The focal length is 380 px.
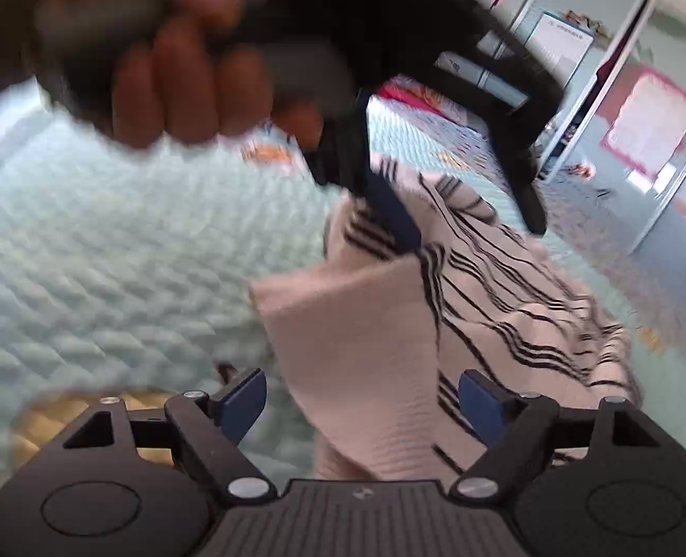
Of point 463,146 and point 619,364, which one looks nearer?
point 619,364

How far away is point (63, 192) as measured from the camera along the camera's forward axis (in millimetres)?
248

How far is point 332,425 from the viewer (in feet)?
0.60

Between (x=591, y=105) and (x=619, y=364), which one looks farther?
(x=591, y=105)

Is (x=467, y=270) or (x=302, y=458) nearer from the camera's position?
(x=302, y=458)

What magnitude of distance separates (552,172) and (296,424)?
249.8cm

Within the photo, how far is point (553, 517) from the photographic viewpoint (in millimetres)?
44

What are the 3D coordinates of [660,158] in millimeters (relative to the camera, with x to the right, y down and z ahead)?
(1827, -709, 1618)

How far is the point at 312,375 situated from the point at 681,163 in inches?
96.92

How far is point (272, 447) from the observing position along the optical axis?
0.542 ft

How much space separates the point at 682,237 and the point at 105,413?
2528 mm

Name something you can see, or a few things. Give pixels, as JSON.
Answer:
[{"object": "sweater", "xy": [359, 339]}]

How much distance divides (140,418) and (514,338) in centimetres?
28.7

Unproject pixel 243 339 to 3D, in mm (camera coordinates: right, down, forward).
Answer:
(-56, 34, 210)

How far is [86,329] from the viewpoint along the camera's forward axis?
169 millimetres

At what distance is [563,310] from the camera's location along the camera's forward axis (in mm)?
427

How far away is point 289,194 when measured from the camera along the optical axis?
1.301 ft

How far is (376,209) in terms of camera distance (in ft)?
0.77
